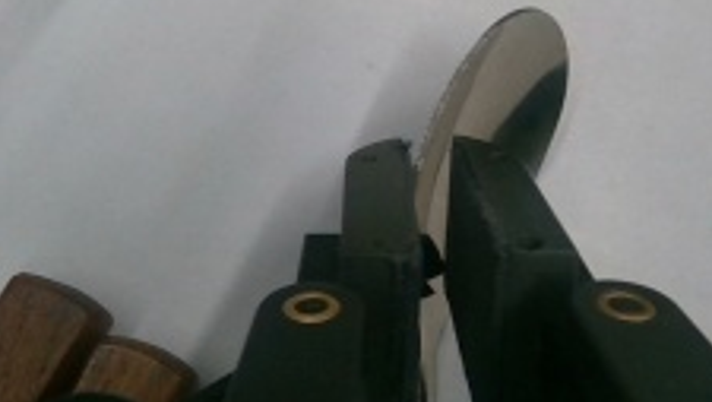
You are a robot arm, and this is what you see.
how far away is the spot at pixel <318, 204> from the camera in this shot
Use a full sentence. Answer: In camera coordinates, the spot at pixel <318, 204> has a depth of 12.3 cm.
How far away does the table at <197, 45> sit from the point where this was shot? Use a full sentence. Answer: The z-distance from the camera to the table at <197, 45> is 13.3 cm.
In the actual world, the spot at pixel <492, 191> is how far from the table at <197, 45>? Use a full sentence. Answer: Taking depth into account, the spot at pixel <492, 191> and the table at <197, 45> are 7.3 cm apart.
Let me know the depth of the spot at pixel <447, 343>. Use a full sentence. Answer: The spot at pixel <447, 343> lies at roughly 9.9 cm from the camera.
